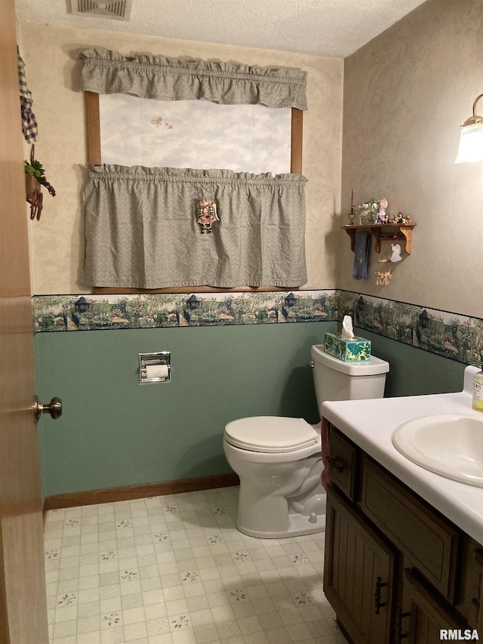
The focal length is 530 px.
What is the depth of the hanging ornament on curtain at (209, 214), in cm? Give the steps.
Edges: (208, 199), (208, 233)
True size ≈ 17.2 cm
Size in the image = 233 − 199 = 34 px
Distance from the camera = focal length × true size ÷ size in the image = 530 × 17.2 ÷ 34 = 268.1 cm
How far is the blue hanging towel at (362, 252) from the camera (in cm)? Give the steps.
Edges: (363, 231), (358, 280)
True size ≈ 24.9 cm
Size in the image = √((363 − 358)² + (280 − 231)²) = 49 px
Distance from the camera = focal length × true size ÷ size in the image = 530 × 24.9 ÷ 49 = 269.3 cm
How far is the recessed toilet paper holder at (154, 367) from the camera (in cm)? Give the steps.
Edges: (154, 352), (154, 383)
True size ≈ 16.6 cm
Size in the image = 383 − 352 = 31 px
Distance from the camera = focal length × true size ÷ size in the image = 530 × 16.6 ÷ 31 = 283.8 cm
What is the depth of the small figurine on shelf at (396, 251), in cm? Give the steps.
Edges: (395, 242), (396, 262)
True size ≈ 9.3 cm
Size in the image = √((396 − 395)² + (262 − 242)²) = 20 px
Distance from the camera = focal length × true size ÷ size in the image = 530 × 9.3 ÷ 20 = 246.4 cm
